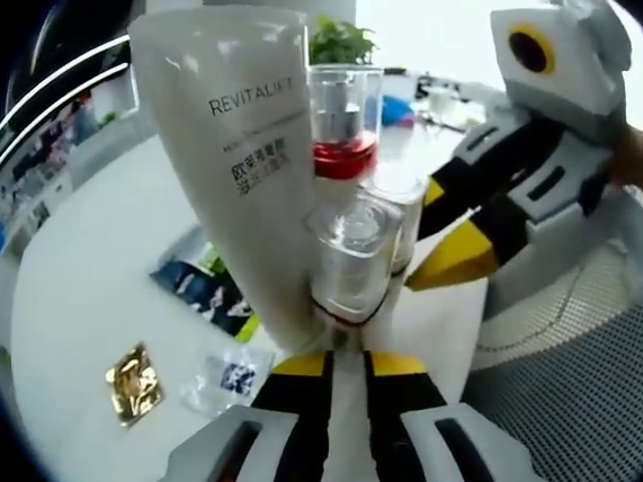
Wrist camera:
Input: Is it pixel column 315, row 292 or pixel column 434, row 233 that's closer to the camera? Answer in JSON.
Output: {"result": "pixel column 315, row 292"}
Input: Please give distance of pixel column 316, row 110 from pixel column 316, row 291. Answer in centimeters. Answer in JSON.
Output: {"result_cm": 7.0}
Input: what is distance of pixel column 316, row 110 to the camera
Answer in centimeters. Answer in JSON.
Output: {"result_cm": 8.4}
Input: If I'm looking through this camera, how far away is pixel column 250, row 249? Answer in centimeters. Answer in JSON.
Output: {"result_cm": 7.0}
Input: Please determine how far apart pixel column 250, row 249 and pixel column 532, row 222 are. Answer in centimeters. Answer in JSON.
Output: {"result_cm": 10.9}
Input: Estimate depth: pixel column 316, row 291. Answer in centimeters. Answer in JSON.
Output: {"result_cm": 9.0}
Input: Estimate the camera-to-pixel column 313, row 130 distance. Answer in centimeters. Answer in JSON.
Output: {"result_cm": 9.0}
